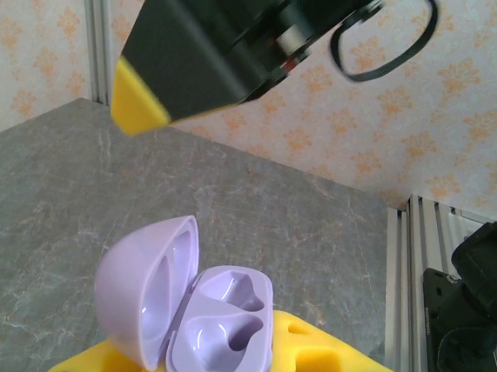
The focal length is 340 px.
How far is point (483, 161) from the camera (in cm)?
58.8
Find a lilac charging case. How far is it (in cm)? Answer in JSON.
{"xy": [205, 323], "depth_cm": 7.3}
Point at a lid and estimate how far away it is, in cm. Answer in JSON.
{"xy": [145, 273], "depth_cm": 6.2}
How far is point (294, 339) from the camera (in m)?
0.073
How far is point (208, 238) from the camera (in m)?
0.491
